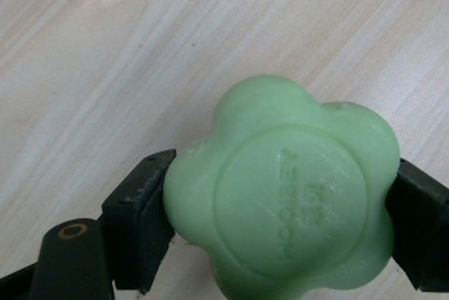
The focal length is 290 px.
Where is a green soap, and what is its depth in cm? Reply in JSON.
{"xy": [278, 185], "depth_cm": 7.1}
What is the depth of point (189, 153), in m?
0.08
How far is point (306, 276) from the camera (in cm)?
7.6
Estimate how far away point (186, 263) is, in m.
0.14
